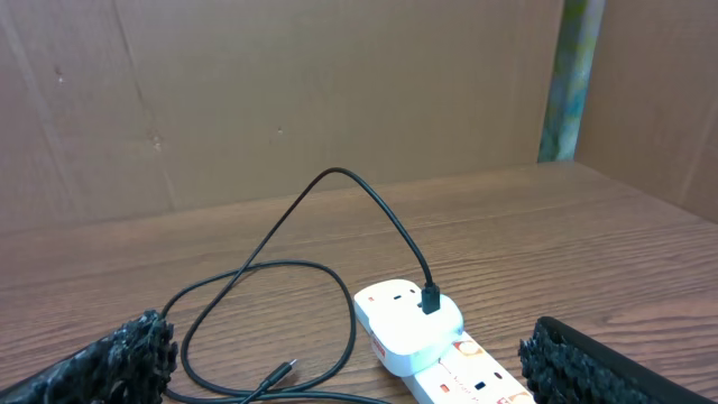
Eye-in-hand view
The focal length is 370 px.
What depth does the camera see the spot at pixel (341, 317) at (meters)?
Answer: About 0.355 m
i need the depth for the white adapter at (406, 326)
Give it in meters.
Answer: About 0.270 m
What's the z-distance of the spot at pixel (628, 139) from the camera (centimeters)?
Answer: About 57.6 cm
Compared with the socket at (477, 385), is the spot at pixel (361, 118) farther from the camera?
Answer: Yes
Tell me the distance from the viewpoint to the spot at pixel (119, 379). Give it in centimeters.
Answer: About 7.3 cm
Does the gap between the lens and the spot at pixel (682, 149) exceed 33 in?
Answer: No
